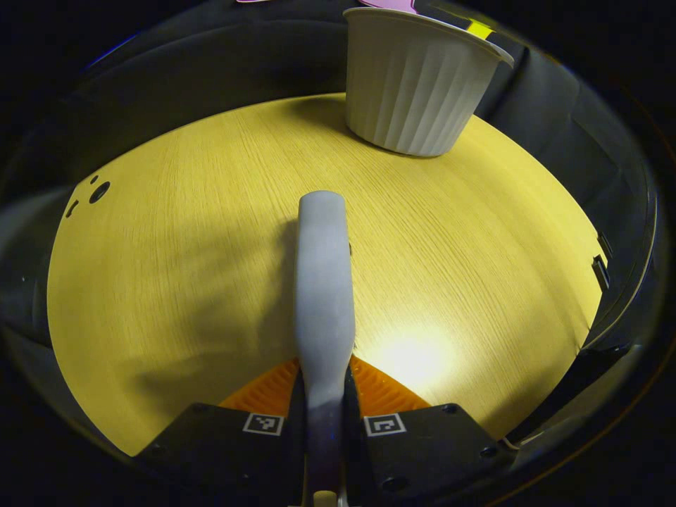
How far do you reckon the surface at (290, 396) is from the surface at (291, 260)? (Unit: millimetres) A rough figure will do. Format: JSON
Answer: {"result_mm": 117}
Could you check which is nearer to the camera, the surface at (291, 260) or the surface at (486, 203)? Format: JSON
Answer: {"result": "surface at (291, 260)"}
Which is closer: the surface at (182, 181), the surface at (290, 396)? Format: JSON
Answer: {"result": "surface at (290, 396)"}
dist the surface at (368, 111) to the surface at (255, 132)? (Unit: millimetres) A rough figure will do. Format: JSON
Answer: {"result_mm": 160}
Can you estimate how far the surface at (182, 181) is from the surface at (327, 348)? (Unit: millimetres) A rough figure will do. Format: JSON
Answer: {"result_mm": 255}
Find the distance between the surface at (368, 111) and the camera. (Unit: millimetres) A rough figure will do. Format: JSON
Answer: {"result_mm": 226}
